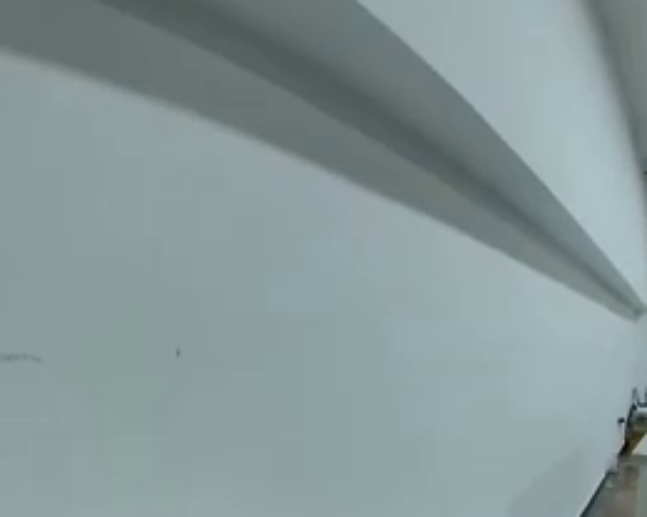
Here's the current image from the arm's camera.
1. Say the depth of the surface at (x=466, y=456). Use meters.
0.784
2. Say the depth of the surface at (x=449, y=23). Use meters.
0.609
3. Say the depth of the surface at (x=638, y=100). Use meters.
2.236
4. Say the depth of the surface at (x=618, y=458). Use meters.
2.012
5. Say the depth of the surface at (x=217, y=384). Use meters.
0.487
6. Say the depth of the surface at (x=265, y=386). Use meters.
0.526
